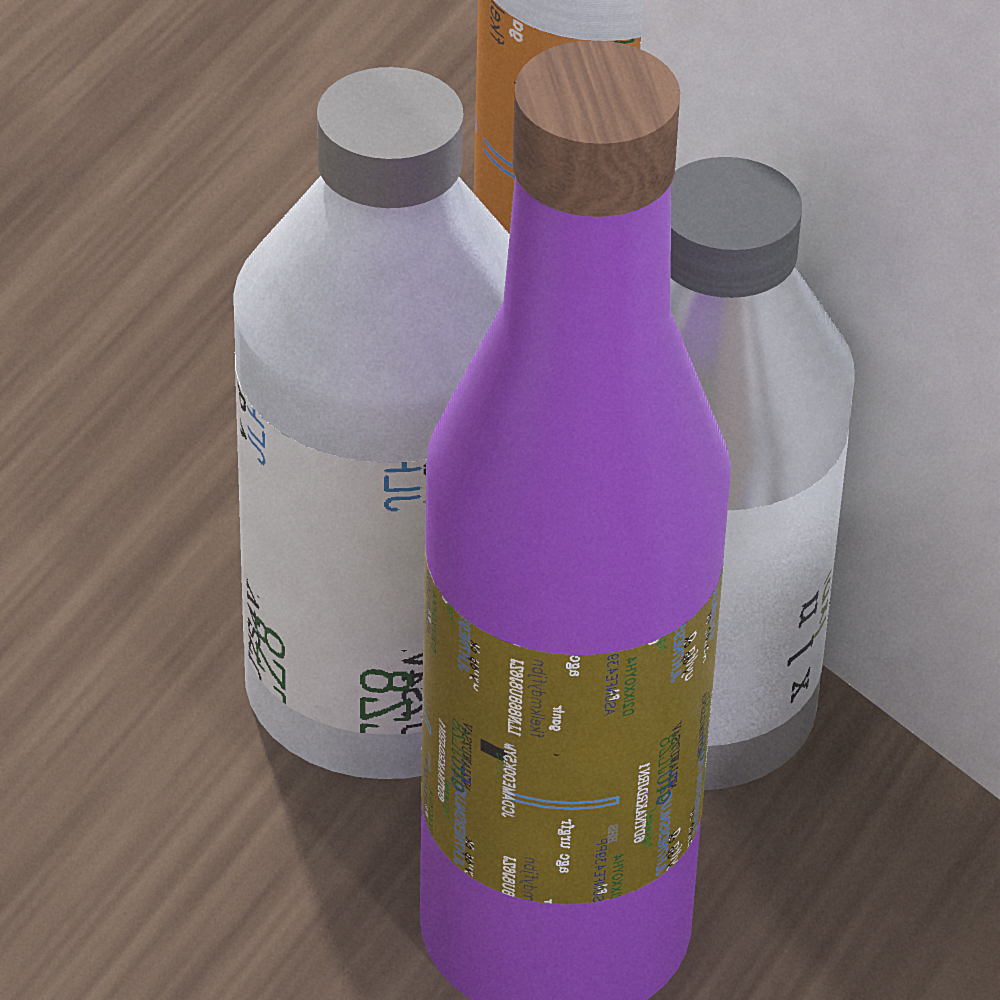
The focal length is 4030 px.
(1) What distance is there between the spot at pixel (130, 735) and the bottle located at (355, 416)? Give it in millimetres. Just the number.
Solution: 124
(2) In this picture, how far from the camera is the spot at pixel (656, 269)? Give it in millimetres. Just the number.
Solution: 747
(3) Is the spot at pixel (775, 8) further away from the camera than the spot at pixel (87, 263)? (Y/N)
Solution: N.
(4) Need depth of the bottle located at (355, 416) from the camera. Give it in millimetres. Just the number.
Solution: 840
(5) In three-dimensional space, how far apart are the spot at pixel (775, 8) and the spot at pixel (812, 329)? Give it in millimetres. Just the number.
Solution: 68
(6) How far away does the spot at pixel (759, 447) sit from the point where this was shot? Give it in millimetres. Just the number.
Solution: 846
